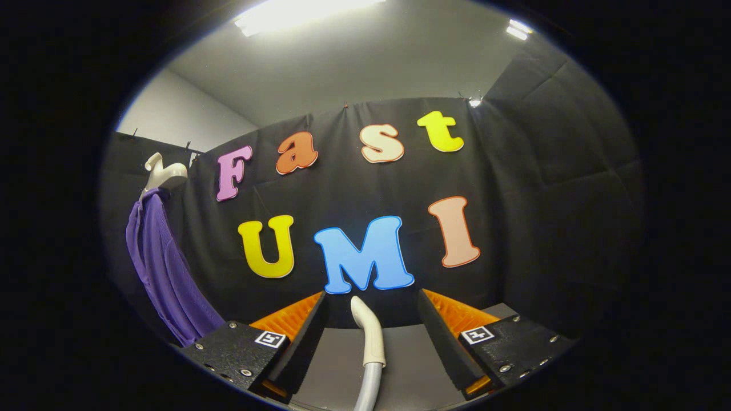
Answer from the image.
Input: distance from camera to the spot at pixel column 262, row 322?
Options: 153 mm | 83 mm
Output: 83 mm
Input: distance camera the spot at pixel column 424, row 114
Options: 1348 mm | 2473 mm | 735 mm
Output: 735 mm
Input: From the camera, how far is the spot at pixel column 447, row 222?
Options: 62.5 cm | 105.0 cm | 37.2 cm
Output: 62.5 cm
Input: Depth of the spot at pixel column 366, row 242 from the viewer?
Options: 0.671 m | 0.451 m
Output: 0.671 m
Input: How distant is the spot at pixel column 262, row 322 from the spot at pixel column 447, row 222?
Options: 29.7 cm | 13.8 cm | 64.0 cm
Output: 64.0 cm
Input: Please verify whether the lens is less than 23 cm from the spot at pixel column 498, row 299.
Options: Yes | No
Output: No
